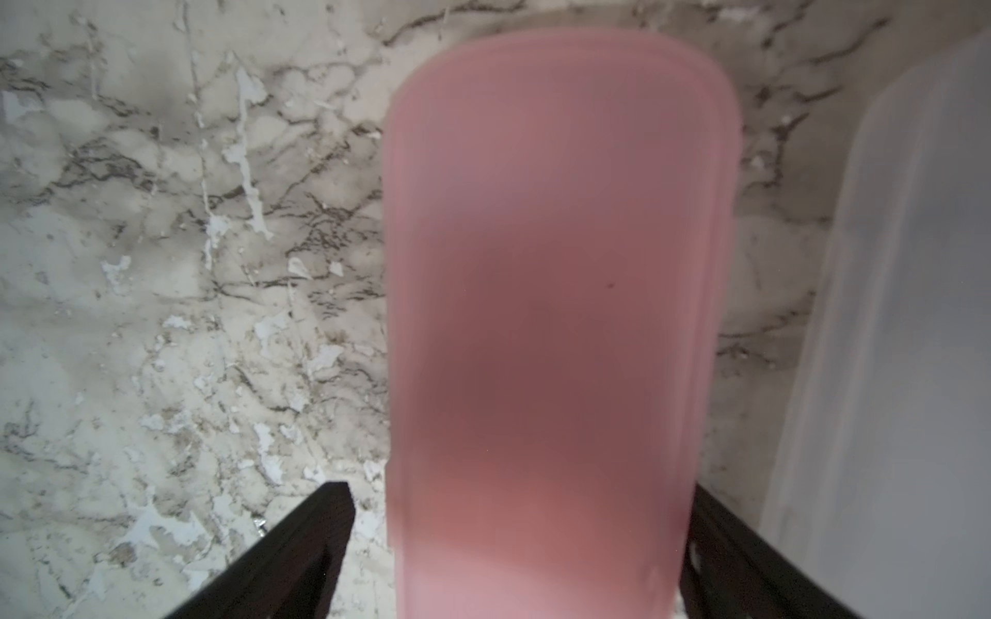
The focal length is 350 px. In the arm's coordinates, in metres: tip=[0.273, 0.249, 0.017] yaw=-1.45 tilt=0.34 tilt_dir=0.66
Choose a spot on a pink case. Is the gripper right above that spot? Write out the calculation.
Pink case: at (565, 411)
Spot straight below the gripper: (505, 483)
Error right in the picture ≈ 0.017 m
Error up in the picture ≈ 0.023 m
Picture right, in the arm's axes = (cos(yaw), sin(yaw)) = (cos(-1.45), sin(-1.45)) = (0.121, -0.993)
Picture up, in the arm's axes = (-sin(yaw), cos(yaw)) = (0.993, 0.121)
Move = error right × picture right + error up × picture up = 0.017 × (0.121, -0.993) + 0.023 × (0.993, 0.121) = (0.025, -0.014) m
New position = tip + move = (0.273, 0.249) + (0.025, -0.014) = (0.298, 0.235) m
Distance to move = √(0.025² + (-0.014)²) = 0.029 m
Lined up (within 0.02 m)? 0.029 ≥ 0.02, so no
